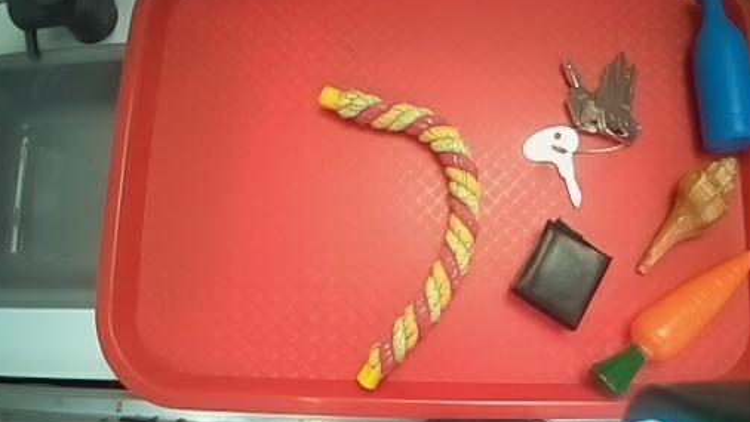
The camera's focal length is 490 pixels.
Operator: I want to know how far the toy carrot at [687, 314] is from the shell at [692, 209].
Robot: approx. 6.2 cm
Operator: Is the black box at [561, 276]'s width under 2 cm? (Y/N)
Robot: N
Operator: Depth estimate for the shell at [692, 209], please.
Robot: approx. 28.4 cm
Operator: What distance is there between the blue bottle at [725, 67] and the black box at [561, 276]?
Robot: approx. 16.9 cm
